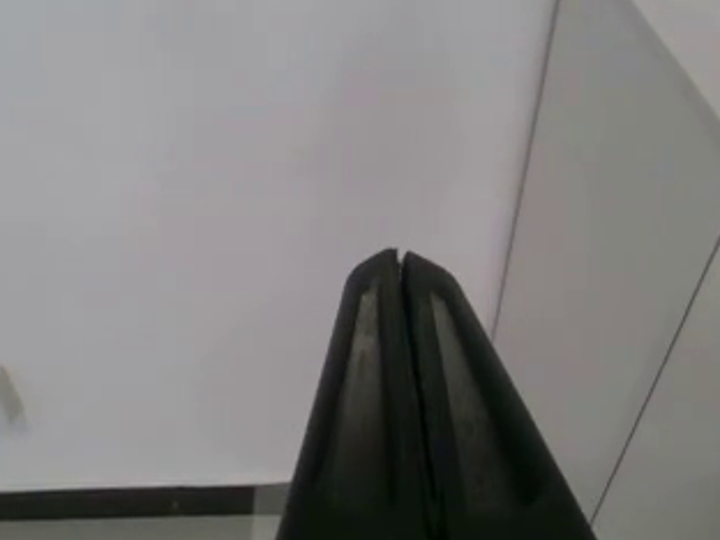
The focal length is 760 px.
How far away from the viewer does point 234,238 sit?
620 mm

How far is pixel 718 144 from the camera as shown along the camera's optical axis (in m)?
0.301

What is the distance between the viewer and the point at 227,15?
1.652ft

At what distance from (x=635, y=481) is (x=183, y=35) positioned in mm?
400

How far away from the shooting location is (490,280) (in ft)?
2.174

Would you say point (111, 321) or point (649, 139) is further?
point (111, 321)

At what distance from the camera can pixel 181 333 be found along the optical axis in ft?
2.258

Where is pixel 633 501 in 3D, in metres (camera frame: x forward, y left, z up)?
(0.452, -0.164, -0.140)

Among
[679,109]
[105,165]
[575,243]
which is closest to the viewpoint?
[679,109]

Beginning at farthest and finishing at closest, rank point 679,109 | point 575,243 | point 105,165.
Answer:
point 105,165 > point 575,243 > point 679,109

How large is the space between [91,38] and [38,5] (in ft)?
0.121

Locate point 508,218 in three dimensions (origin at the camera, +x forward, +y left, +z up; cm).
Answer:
(61.9, -11.9, 4.1)

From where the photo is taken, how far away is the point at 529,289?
22.81 inches

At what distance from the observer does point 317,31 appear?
51.5 cm

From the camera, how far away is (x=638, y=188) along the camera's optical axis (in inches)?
14.94

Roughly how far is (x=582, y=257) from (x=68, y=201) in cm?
38.5

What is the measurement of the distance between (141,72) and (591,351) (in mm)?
349

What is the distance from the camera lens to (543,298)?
1.771 feet

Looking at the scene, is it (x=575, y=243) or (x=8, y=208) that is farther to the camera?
(x=8, y=208)

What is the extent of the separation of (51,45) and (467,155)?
11.94 inches

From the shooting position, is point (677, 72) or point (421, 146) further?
point (421, 146)

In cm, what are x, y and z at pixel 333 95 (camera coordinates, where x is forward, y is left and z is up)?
(54.6, 2.0, 12.3)

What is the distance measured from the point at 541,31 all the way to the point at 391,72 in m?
0.104
